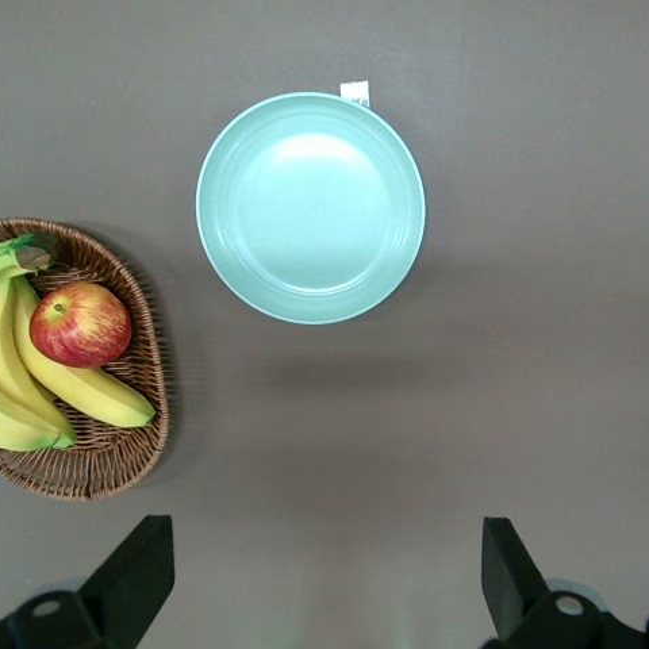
[request] If the end effector wanted to touch the apple, how should it shift along each of its own axes?
[reply] 22.7 cm to the left, 4.4 cm up, 27.7 cm forward
[request] Give me the fingertip distance to the pale mint-green plate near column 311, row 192.
[reply] 35.8 cm
